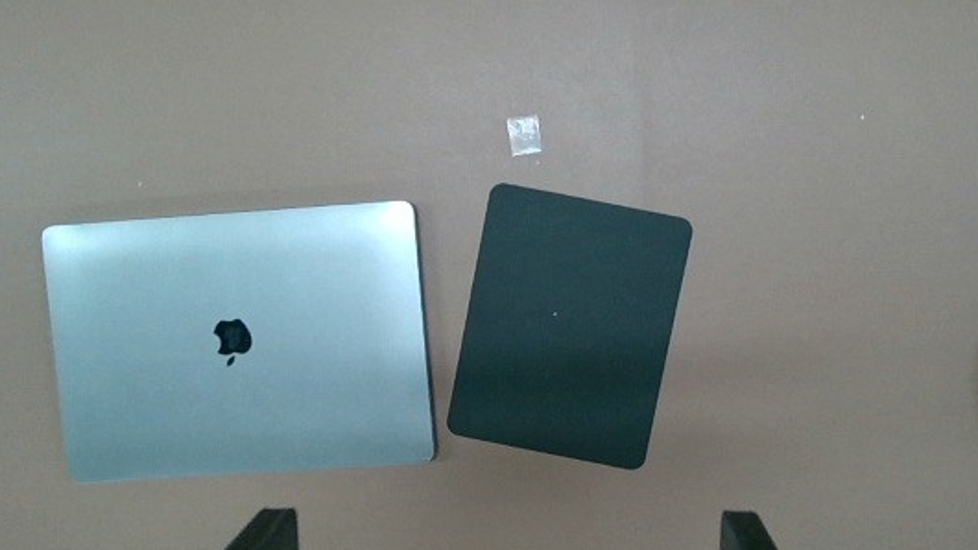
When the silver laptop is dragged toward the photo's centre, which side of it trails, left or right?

left

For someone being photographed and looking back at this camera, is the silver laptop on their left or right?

right

